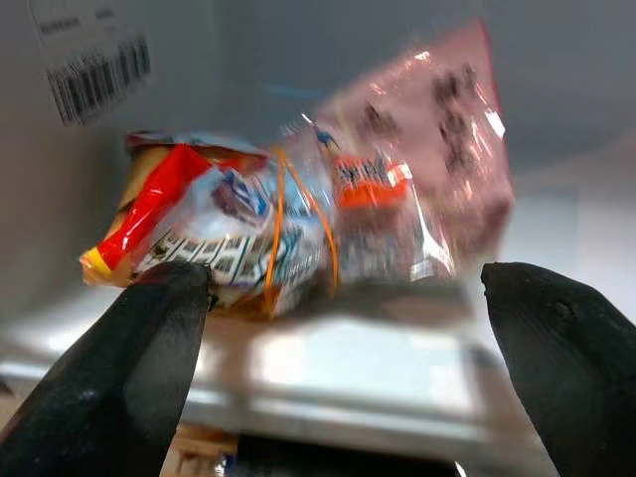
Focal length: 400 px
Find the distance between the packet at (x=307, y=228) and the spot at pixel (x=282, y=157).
Looks like 2.7 centimeters.
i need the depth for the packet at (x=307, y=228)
Around 11.8 centimeters.
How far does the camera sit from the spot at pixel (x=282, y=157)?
That's 12.9 centimeters.
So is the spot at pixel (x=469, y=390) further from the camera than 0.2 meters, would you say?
nope
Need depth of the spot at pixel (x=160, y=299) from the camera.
That's 7.3 centimeters.
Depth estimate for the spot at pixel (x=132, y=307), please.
Estimated at 7.0 centimeters.
